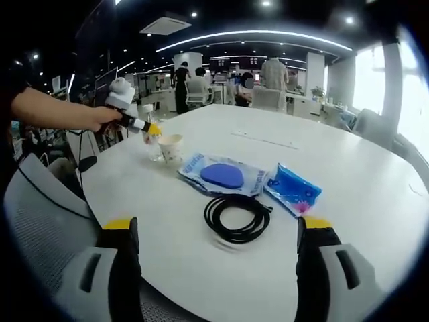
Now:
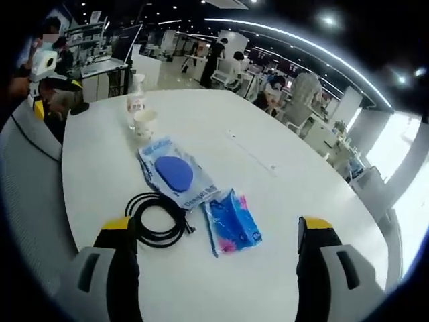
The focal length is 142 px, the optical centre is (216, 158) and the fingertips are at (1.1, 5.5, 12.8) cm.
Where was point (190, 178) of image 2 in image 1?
[240, 174]
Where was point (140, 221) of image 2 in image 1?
[221, 225]
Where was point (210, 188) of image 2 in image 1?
[259, 173]
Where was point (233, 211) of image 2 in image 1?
[290, 178]
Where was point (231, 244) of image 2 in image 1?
[304, 203]
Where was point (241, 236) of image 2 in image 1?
[307, 193]
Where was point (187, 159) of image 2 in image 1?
[225, 162]
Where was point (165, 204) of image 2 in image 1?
[235, 202]
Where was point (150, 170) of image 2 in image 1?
[201, 183]
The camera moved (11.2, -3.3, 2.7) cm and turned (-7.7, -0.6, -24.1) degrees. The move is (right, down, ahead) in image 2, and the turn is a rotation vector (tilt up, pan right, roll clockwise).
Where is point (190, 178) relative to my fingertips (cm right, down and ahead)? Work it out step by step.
In image 1: (240, 174)
Lens distortion: small
Without the rotation = (240, 174) rotated by (7.7, 0.6, 24.1) degrees = (237, 164)
Parallax in x = 237 - 190 = 47 px
Pixels from centre = 237 - 216 = 21 px
Depth = (focal length * move right - pixels from centre * move ahead) / parallax = (142 * 11.2 - 21 * 2.7) / 47 = (1590.4 - 56.7) / 47 = 1533.7 / 47 = 32.6 cm
Right of the camera ≈ -6.2 cm
Down from the camera ≈ 4.8 cm
Offset = (right, down, depth) - fingertips = (-6.2, 4.8, 32.6) - (1.1, 5.5, 12.8) = (-7.3, -0.7, 19.8) cm
Would the fingertips close on that exact spot? no
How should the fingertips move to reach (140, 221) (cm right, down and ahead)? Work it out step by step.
In image 1: (221, 225)
Lens distortion: too large to triangulate
Depth by eye ≈ 21.6 cm
Right of the camera ≈ -14.1 cm
Down from the camera ≈ 11.6 cm
Offset = (right, down, depth) - fingertips = (-14.1, 11.6, 21.6) - (1.1, 5.5, 12.8) = (-15.2, 6.1, 8.8) cm
Would the fingertips close on that exact spot? no
